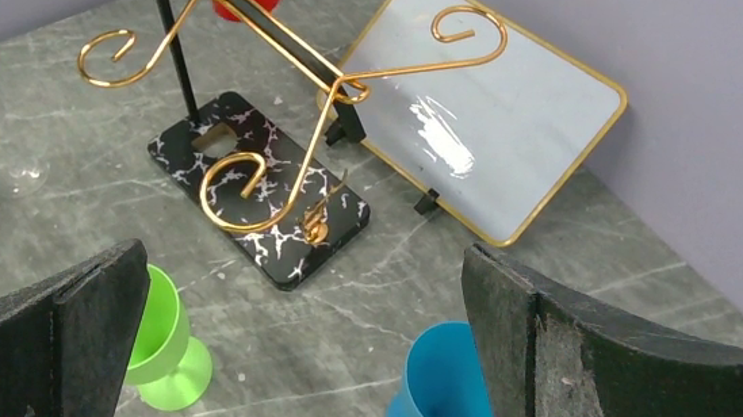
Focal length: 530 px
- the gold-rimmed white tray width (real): 21 cm
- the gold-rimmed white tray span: 30 cm
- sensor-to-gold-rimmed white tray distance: 59 cm
